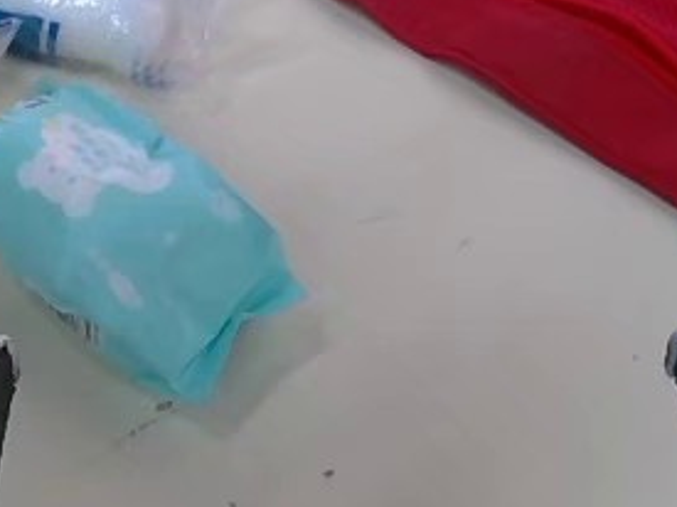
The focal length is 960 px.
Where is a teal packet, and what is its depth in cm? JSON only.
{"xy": [104, 215], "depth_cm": 20.8}
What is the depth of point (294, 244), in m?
0.240
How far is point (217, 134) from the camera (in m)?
0.269
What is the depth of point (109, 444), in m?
0.199
